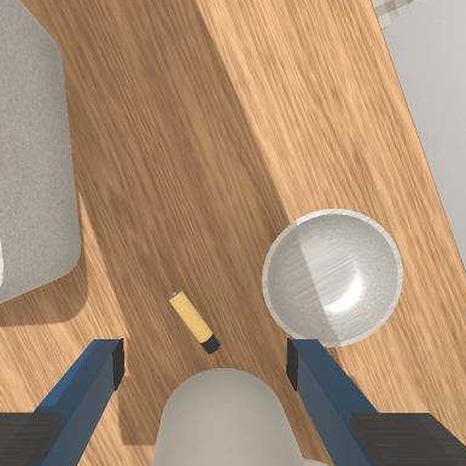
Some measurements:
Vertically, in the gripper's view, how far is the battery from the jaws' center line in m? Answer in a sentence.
Move 0.004 m up.
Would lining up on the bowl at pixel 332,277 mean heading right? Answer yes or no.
Yes
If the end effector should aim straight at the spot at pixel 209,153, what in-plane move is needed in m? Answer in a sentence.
The move is 0.003 m to the right and 0.108 m up.
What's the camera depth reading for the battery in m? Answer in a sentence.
The battery sits about 0.200 m away.
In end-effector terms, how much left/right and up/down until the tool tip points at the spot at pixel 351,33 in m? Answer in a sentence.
Move 0.089 m to the right and 0.180 m up.
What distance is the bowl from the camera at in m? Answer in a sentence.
The depth is 0.203 m.
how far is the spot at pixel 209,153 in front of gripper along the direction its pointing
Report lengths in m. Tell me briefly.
0.051 m more.
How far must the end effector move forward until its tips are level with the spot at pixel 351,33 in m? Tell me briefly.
0.054 m from the fingertips.
